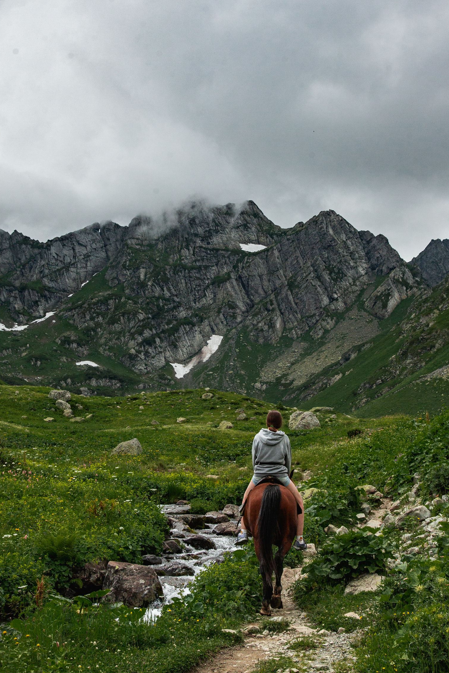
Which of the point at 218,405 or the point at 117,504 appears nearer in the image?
the point at 117,504

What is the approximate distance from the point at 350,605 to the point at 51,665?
6134mm

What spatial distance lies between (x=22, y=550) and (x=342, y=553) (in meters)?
8.47

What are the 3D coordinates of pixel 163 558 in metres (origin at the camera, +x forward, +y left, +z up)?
(17.00, 2.14, -7.79)

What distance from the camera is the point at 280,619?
1082 cm

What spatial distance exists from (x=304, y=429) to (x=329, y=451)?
1882cm

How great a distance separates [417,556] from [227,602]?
14.8 ft

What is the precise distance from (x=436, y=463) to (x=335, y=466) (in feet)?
34.7

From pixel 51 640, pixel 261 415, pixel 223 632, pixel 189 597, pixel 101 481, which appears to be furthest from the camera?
pixel 261 415

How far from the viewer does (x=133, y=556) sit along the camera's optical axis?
15.8 m

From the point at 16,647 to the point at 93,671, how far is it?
1.27 m

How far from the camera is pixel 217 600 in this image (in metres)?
11.8

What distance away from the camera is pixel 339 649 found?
339 inches

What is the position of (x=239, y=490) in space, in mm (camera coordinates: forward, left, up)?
(27590, -827, -8859)

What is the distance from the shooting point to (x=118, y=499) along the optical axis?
22.1 metres

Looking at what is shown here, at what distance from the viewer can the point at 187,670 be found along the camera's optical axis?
28.3 ft

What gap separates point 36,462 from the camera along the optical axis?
28.4 metres

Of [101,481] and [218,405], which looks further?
[218,405]

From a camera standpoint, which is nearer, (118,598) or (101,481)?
(118,598)

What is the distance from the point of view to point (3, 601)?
11165mm

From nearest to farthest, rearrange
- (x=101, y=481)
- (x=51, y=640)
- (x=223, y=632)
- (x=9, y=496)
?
(x=51, y=640), (x=223, y=632), (x=9, y=496), (x=101, y=481)

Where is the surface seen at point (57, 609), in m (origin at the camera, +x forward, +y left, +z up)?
(9.84, 3.35, -5.52)

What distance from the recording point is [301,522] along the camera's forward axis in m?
11.9
